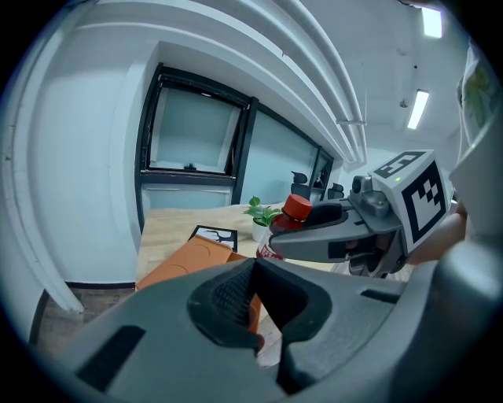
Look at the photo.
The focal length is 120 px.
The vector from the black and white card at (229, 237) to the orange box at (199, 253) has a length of 0.219 m.
